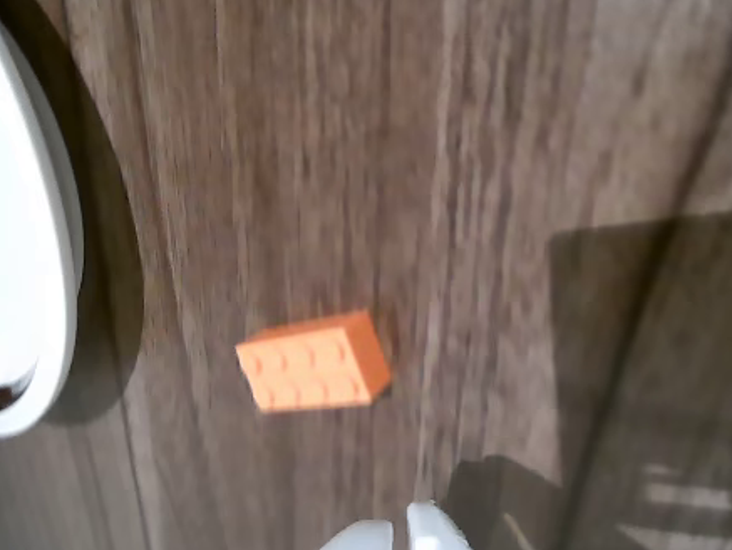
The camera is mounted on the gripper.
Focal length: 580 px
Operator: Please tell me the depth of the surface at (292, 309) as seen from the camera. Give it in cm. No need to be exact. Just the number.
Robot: 15
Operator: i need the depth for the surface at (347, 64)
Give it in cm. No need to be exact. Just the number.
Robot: 12
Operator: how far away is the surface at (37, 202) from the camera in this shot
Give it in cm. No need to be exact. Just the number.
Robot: 15
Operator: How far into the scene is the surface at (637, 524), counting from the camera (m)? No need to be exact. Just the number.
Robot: 0.12
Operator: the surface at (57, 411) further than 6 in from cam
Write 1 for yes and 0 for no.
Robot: 1
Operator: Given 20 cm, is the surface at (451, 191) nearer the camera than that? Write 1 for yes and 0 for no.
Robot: 1
